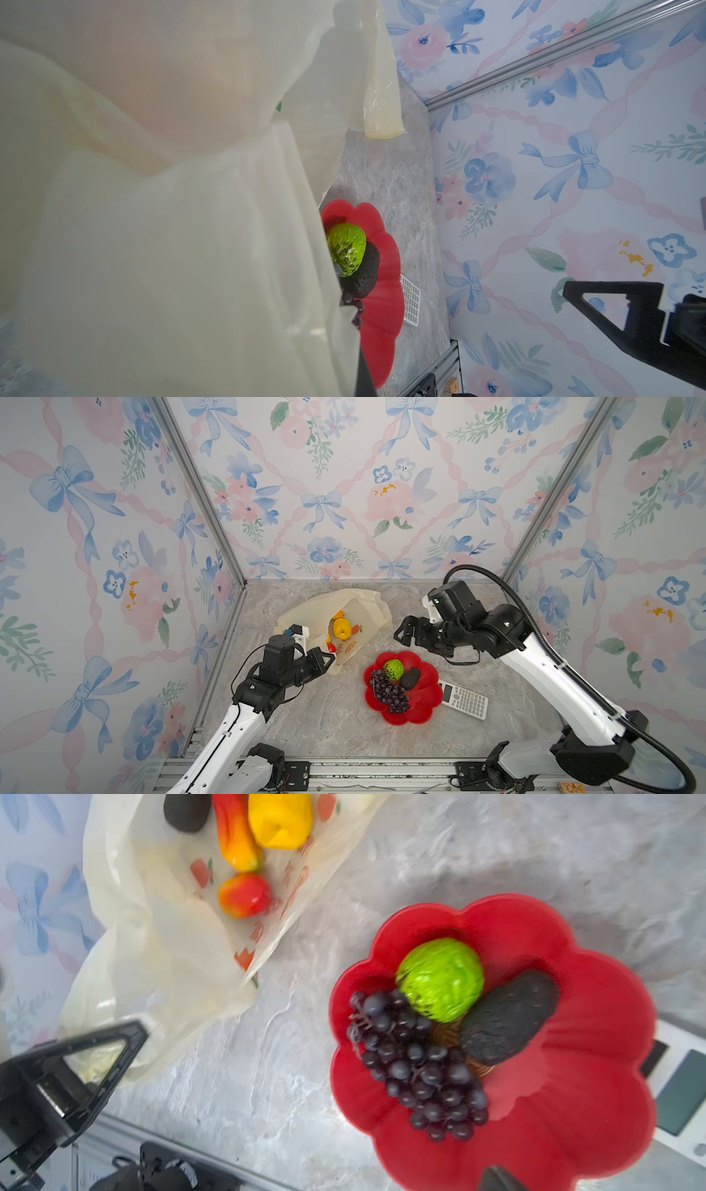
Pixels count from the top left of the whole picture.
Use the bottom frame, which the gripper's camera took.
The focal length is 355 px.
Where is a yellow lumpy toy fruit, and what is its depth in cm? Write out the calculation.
Location: (281, 807)
Edges: (248, 808), (312, 808)
Apparent span = 312 - 248 = 64 px
Actual span ~ 7.0 cm
Depth = focal length * actual span / apparent span = 355 * 7.0 / 64 = 38.8 cm
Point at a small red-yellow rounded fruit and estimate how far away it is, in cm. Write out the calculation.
Location: (244, 894)
Edges: (220, 903), (269, 887)
Apparent span = sqrt((269 - 220)**2 + (903 - 887)**2) = 52 px
Actual span ~ 6.5 cm
Depth = focal length * actual span / apparent span = 355 * 6.5 / 52 = 44.4 cm
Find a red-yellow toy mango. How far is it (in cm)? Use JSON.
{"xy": [233, 825], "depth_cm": 42.8}
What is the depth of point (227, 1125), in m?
0.494
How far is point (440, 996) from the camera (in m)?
0.293
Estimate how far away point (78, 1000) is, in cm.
27.7
